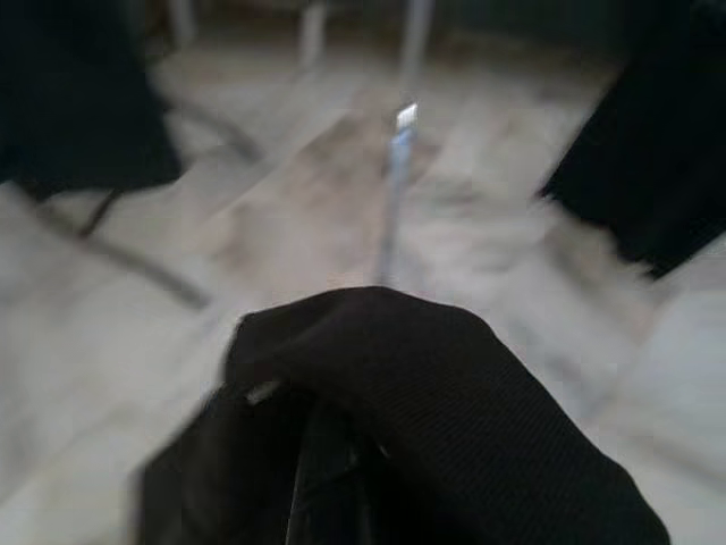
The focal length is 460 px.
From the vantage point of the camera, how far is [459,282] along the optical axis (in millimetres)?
1041

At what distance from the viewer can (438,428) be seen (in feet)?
0.209

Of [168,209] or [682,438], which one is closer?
[682,438]

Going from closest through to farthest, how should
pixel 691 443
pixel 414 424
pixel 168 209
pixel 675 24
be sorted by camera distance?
pixel 414 424 → pixel 675 24 → pixel 691 443 → pixel 168 209

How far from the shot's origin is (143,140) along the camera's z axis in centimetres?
33.3

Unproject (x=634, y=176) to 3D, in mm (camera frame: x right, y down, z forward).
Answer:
(514, -185, 885)

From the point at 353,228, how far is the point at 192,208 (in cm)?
37.7

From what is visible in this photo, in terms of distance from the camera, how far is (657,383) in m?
0.945

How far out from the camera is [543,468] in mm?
62

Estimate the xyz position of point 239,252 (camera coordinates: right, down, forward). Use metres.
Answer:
(-0.278, -0.045, 1.015)

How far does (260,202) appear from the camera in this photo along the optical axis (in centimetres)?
111.4

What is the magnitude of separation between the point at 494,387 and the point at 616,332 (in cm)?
108.1

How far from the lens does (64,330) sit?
2.836 feet

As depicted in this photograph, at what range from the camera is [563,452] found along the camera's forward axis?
6.3 centimetres

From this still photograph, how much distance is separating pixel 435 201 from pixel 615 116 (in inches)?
18.03

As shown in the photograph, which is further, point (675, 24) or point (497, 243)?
point (497, 243)

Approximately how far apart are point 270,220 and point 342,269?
21.2 cm

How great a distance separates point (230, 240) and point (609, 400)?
853 millimetres

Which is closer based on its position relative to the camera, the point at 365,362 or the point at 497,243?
the point at 365,362

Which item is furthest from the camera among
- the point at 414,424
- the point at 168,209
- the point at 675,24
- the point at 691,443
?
the point at 168,209

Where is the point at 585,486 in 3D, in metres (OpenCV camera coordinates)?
(0.029, 0.028, 0.061)

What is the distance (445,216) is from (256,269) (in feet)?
1.591

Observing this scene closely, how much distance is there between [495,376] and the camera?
72 mm
